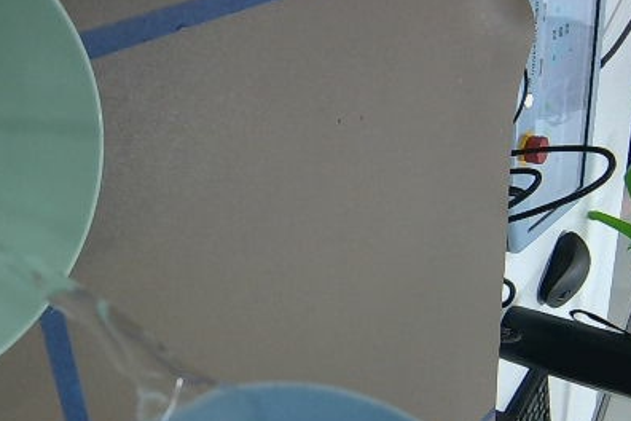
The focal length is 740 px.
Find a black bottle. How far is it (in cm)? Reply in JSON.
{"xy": [603, 354], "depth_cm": 83.0}
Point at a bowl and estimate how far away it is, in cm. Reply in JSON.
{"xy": [53, 255], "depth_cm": 21.4}
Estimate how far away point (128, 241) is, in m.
0.29
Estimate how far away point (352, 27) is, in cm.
37.0
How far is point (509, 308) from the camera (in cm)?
91.3
